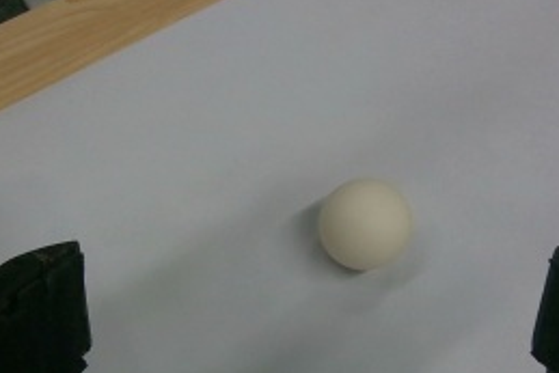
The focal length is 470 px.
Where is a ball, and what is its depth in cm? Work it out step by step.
Position in the image: (365, 227)
Edge pixels: (318, 225), (413, 225)
Size in pixels = 413 - 318 = 95 px
True size ≈ 3.9 cm
Depth = focal length · true size / size in pixels = 470 · 3.9 / 95 = 19.3 cm
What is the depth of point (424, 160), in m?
0.241
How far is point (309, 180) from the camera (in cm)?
23.8
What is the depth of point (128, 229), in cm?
23.1
